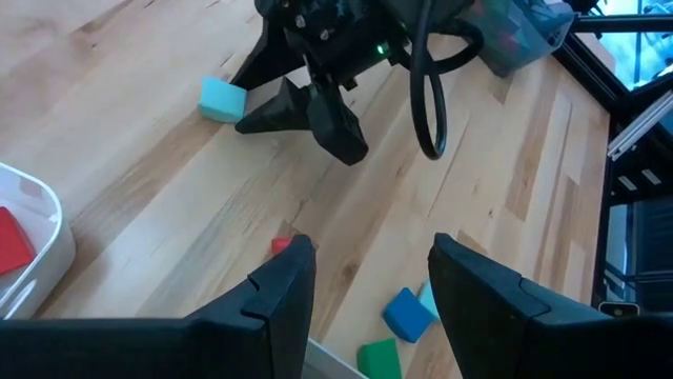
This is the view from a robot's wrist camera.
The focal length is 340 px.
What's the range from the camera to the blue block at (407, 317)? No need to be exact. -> Approx. 30 centimetres.
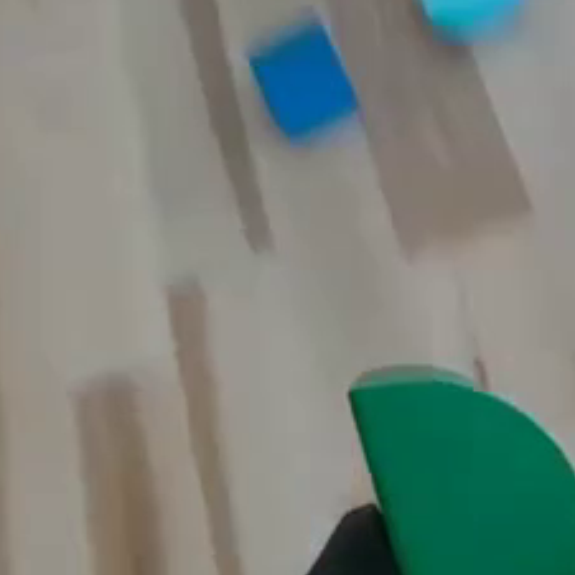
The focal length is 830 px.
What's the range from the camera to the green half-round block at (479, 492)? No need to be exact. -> Approx. 9 centimetres.
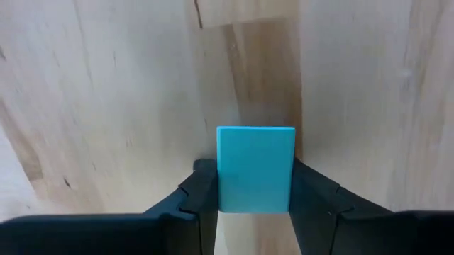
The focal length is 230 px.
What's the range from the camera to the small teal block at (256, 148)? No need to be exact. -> Approx. 9 centimetres.
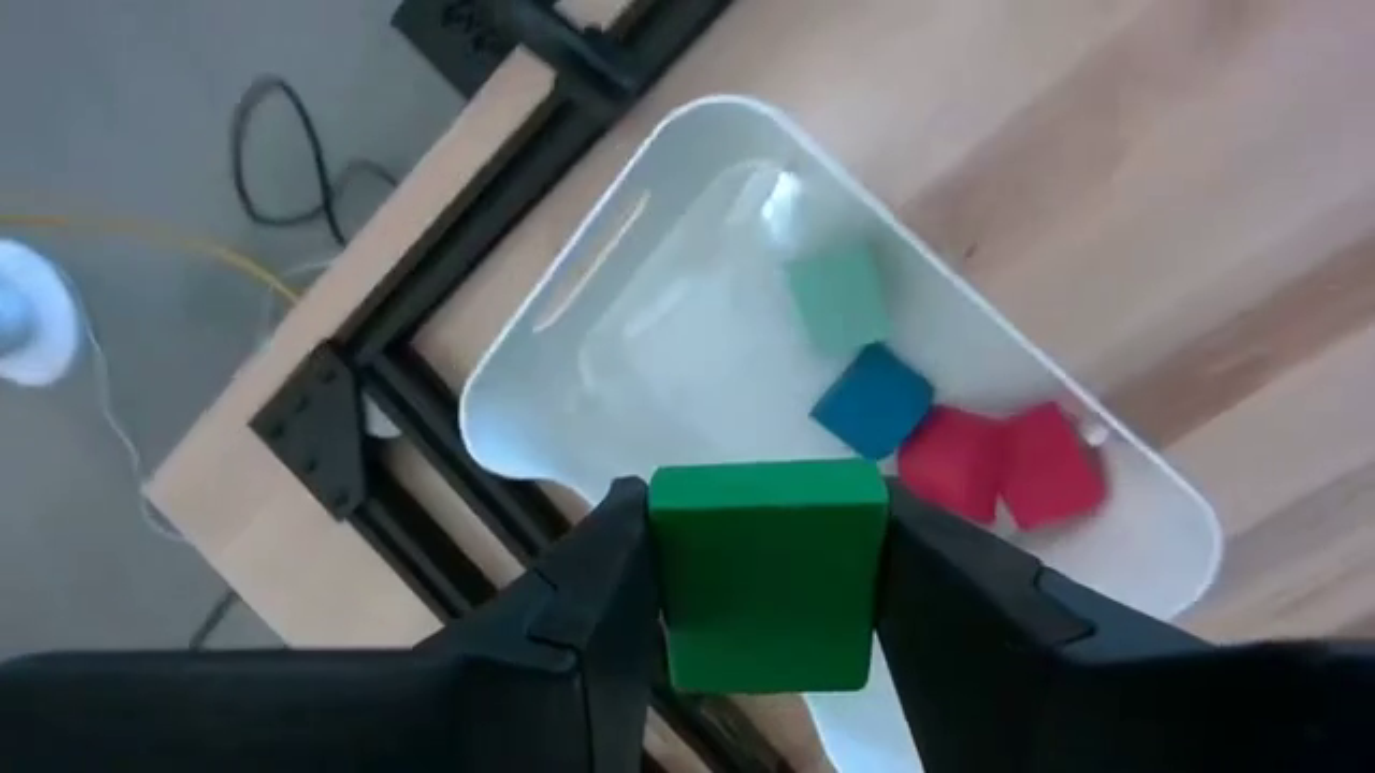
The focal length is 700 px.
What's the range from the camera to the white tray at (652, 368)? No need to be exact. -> Approx. 29 centimetres.
